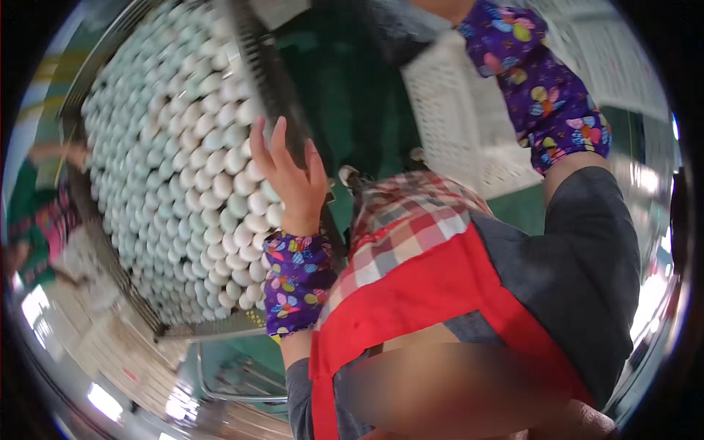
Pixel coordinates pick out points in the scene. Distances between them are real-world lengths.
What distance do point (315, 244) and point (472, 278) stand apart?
0.220 m

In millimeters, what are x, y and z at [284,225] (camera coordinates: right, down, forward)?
(-86, 2, 313)

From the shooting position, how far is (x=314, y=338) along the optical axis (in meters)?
0.265

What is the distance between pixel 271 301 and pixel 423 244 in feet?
0.833

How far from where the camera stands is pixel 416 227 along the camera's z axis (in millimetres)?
242

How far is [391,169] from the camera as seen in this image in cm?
117.0

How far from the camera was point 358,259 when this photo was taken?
0.275 meters

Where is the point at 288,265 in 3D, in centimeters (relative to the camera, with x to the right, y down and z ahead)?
(-8.2, 5.9, 31.1)

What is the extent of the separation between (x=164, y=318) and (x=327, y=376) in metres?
0.807

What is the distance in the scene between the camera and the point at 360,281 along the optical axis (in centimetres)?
25.1

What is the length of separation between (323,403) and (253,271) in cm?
42.2

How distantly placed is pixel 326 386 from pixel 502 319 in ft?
0.638

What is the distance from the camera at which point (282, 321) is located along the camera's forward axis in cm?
31.9

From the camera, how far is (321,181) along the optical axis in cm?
27.3

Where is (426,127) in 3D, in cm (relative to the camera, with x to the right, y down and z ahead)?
(20.3, -24.4, 50.8)

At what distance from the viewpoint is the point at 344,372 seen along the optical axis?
0.204 metres

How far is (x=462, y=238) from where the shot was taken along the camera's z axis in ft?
0.632

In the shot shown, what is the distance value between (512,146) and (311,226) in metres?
0.613
